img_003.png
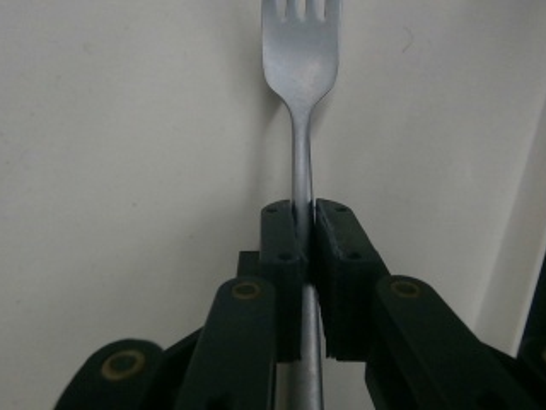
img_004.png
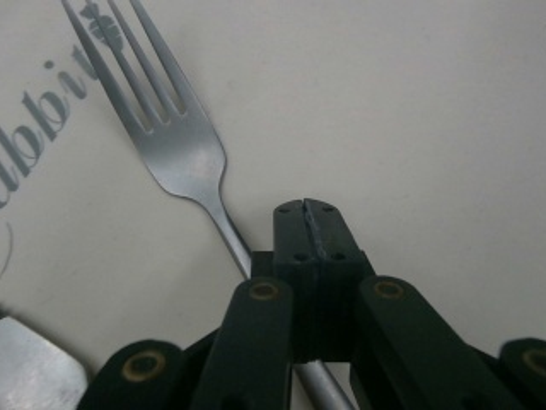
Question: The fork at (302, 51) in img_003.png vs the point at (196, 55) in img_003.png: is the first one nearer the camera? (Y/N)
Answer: Y.

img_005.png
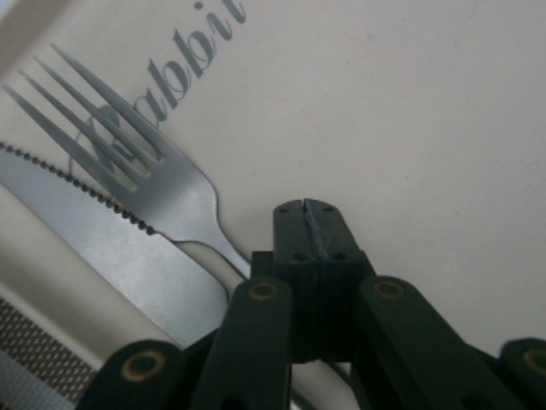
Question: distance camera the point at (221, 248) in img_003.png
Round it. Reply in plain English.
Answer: 12 centimeters.

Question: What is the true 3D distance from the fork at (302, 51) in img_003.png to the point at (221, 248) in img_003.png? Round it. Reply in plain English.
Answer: roughly 6 centimeters

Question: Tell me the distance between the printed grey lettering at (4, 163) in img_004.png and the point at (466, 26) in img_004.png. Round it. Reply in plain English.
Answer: They're about 16 centimeters apart.

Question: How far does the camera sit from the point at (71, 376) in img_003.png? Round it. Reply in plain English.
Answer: Estimated at 10 centimeters.

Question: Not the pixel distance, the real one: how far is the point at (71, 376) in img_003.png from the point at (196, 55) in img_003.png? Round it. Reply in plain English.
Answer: roughly 10 centimeters

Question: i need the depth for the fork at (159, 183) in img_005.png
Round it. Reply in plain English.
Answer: Depth: 12 centimeters.

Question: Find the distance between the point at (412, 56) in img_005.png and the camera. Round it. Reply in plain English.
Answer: Maybe 13 centimeters.

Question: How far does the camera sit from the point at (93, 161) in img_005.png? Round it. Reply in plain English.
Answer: I'd say 12 centimeters.

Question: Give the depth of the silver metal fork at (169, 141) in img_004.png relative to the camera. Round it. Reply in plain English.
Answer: 12 centimeters, roughly.

